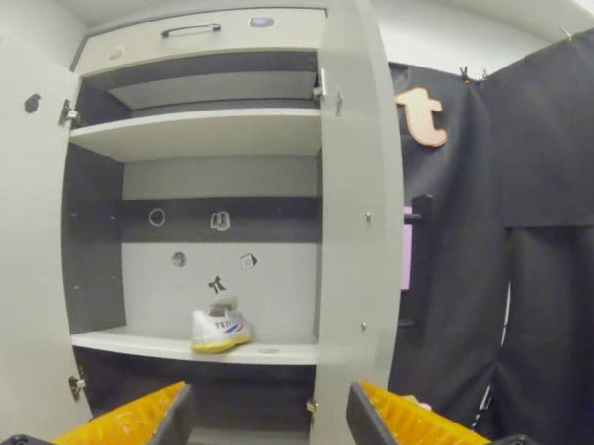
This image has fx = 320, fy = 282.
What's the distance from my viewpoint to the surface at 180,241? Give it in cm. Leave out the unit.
71.1
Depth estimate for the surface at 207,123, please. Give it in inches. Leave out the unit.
20.0
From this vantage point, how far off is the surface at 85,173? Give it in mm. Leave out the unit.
532
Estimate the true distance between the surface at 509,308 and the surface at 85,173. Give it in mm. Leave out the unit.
1376
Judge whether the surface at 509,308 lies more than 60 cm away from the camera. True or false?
true
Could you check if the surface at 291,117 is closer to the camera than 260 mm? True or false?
false
